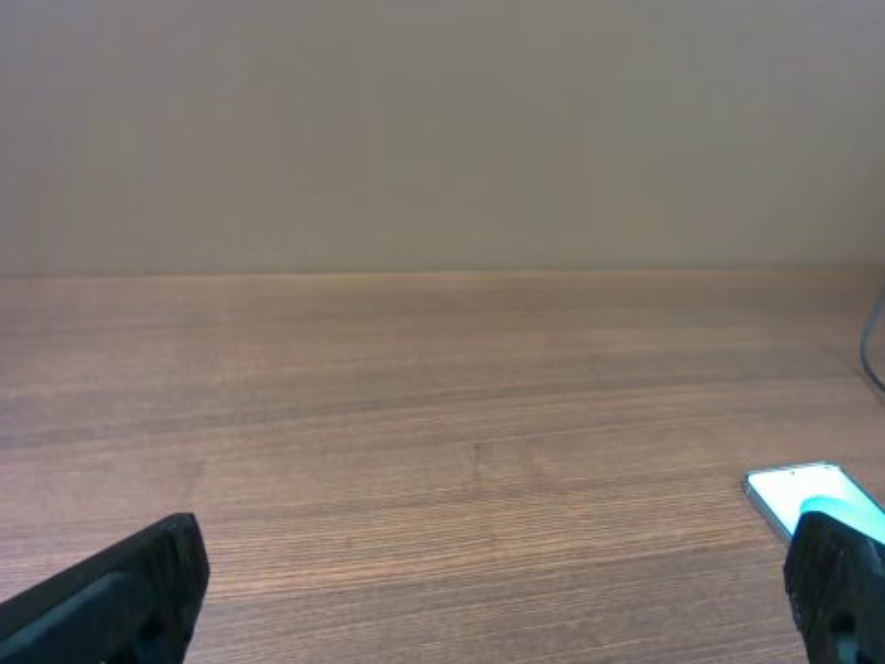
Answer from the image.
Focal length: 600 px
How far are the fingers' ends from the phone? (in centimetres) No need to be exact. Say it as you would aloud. thirty-three centimetres
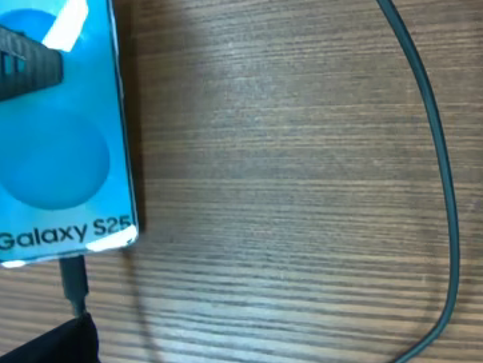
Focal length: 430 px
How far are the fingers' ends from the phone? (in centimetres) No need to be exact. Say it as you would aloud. seventeen centimetres
